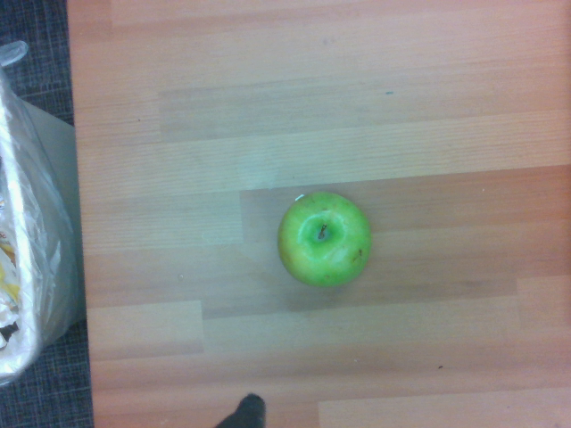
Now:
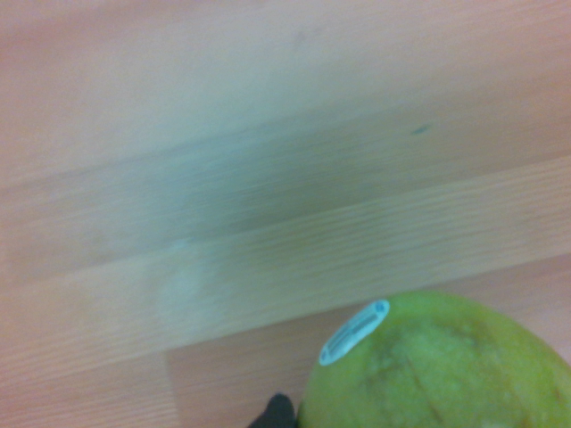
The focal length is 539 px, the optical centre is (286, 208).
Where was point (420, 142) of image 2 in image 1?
[388, 99]
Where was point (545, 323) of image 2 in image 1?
[443, 207]
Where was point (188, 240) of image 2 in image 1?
[260, 133]
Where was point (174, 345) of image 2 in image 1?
[243, 189]
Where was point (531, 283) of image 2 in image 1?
[438, 184]
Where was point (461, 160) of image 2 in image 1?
[408, 112]
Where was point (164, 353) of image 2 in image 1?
[237, 193]
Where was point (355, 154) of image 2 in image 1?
[353, 100]
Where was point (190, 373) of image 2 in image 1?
[249, 205]
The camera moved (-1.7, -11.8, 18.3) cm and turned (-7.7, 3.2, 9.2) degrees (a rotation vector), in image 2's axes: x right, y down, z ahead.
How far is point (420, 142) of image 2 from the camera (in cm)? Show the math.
Same point in image 1: (388, 99)
Lens distortion: small
With the camera's turn undone = (388, 99) rotated by (7.7, -3.2, -9.2) degrees = (335, 9)
Shift in y = 9 - 142 = -133 px
Pixels from centre = 9 - 208 = -199 px
Depth = (focal length · move down - pixels from centre · move ahead) / shift = (539 · (-11.8) - (-199) · 18.3) / (-133) = (-6360.2 - (-3641.7)) / (-133) = -2718.5 / (-133) = 20.4 cm
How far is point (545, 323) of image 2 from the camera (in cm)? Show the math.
Same point in image 1: (443, 207)
Lens distortion: small
With the camera's turn undone = (443, 207) rotated by (7.7, -3.2, -9.2) degrees = (405, 112)
Shift in y = 112 - 323 = -211 px
Pixels from centre = 112 - 208 = -96 px
Depth = (focal length · move down - pixels from centre · move ahead) / shift = (539 · (-11.8) - (-96) · 18.3) / (-211) = (-6360.2 - (-1756.8)) / (-211) = -4603.4 / (-211) = 21.8 cm
